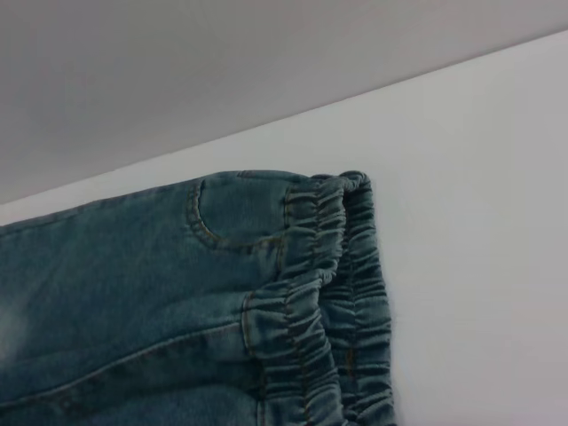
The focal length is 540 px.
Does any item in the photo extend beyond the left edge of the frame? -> Yes, it does.
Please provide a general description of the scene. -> A blue denim garment lies on a plain white surface, extending out of view at the left. A plain, pale grey area, resembling a wall, is visible beyond the surface's edge.
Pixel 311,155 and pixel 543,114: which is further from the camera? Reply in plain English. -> Pixel 311,155, by depth.
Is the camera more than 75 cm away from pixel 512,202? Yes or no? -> No
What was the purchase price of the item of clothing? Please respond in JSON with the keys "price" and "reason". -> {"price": null, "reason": "The purchase price cannot be determined from the photo."}
